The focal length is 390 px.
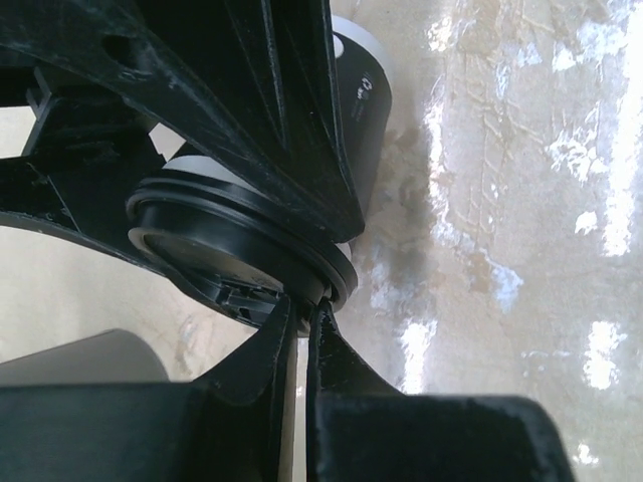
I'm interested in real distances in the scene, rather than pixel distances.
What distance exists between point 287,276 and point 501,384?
5.71 inches

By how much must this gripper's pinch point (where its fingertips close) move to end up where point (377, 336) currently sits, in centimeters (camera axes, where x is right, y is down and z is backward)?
(3.7, 2.9, -7.9)

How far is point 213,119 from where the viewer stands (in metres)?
0.090

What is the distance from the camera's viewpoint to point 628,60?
0.572 feet

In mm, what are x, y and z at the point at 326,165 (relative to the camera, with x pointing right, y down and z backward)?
(-1, -24, -121)

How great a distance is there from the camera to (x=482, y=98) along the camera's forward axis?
0.650 ft

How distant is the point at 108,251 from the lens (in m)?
0.163

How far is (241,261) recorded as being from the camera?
118mm

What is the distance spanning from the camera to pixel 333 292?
0.143m

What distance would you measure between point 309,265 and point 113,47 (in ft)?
0.260

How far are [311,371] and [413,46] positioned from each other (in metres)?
0.190

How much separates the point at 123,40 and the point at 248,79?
0.033 metres

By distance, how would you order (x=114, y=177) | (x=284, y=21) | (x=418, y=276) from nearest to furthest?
1. (x=284, y=21)
2. (x=114, y=177)
3. (x=418, y=276)

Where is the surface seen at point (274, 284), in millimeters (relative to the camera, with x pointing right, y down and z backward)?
(-18, 14, -135)

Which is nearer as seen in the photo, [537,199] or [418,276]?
[537,199]

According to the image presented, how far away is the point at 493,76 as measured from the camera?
195 millimetres

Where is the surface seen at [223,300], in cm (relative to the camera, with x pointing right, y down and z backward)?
(-4.5, 2.4, -16.8)

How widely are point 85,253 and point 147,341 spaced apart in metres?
0.092

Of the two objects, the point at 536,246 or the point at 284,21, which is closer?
the point at 284,21

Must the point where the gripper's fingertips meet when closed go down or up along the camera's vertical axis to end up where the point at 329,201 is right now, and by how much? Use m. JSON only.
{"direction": "up", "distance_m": 0.037}

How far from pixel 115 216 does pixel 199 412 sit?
0.155 metres

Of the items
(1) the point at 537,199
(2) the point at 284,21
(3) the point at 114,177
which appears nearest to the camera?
(2) the point at 284,21

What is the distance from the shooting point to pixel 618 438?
7.29 inches

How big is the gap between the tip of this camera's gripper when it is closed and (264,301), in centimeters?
2.3

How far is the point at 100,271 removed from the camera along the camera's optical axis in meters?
0.312

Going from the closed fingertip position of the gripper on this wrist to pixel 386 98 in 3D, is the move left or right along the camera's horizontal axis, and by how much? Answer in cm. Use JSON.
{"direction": "right", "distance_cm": 3.3}
